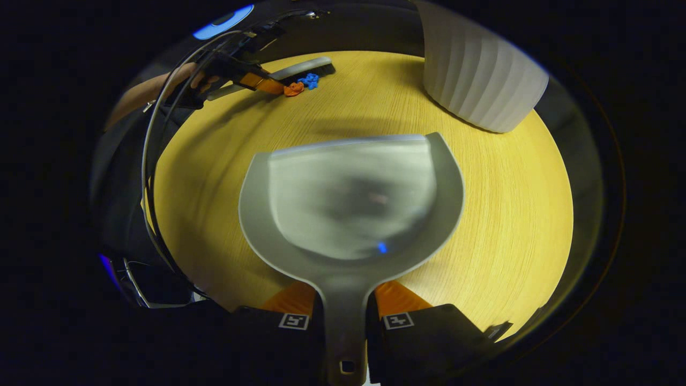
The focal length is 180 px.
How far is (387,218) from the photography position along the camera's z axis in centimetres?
14.7

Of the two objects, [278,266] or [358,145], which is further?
[358,145]

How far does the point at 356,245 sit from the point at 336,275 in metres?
0.04

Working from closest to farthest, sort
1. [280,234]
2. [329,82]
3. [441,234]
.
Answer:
[441,234], [280,234], [329,82]

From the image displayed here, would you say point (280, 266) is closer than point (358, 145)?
Yes

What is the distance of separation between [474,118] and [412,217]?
183 mm

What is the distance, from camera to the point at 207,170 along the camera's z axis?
22.8 cm

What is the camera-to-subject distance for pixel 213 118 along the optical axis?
0.30 meters

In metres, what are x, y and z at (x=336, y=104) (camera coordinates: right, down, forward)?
(-0.012, -0.158, 0.224)

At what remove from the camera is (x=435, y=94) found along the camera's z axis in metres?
0.18

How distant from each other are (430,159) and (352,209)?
0.10m

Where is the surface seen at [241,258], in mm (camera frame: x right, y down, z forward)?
(-123, 82, 166)

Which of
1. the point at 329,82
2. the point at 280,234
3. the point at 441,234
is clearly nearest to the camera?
the point at 441,234

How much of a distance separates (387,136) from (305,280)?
0.557 feet

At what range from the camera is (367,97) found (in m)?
0.22

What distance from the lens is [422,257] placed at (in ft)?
0.33

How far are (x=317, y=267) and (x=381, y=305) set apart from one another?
67 mm

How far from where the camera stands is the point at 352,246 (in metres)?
0.14

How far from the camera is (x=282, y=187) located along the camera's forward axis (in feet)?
0.59

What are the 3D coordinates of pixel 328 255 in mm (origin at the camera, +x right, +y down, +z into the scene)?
(-14, 59, 145)

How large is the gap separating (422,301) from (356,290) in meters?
0.04

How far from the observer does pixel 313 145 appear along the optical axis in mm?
182

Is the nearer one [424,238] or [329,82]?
[424,238]
